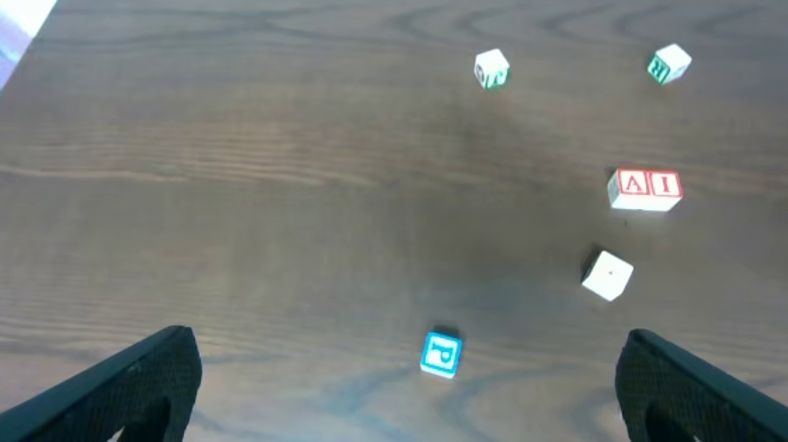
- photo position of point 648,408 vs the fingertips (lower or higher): lower
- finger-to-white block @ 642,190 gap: 0.427 m
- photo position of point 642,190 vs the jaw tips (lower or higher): higher
